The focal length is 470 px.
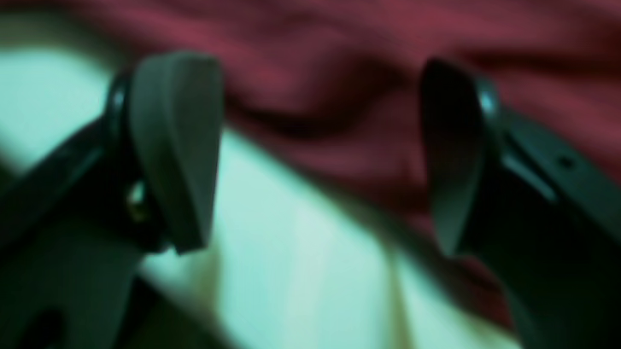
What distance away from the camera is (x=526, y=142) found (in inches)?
3.05

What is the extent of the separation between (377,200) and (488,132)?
0.257 ft

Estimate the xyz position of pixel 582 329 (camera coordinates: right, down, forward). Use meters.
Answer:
(0.038, 0.022, 0.068)

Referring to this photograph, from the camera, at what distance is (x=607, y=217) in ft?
0.204

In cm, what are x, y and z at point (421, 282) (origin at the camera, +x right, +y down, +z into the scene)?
(3.6, 3.5, 15.7)

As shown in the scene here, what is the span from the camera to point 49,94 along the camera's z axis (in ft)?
0.526

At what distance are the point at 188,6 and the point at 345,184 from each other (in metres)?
0.081

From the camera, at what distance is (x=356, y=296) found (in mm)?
155

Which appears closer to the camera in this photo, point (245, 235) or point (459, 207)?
point (459, 207)

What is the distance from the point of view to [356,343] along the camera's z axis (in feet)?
0.508

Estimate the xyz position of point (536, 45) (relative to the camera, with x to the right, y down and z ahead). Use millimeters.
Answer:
(78, -45, 157)

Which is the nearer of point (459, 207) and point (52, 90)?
point (459, 207)

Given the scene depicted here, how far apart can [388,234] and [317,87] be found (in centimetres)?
5.3

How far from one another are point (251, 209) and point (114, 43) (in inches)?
2.96

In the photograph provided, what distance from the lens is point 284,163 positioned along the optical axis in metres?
0.156

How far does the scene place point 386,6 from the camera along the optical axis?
0.156 metres

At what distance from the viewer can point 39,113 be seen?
0.160 m

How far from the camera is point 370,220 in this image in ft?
0.510

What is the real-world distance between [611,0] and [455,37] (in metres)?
0.057
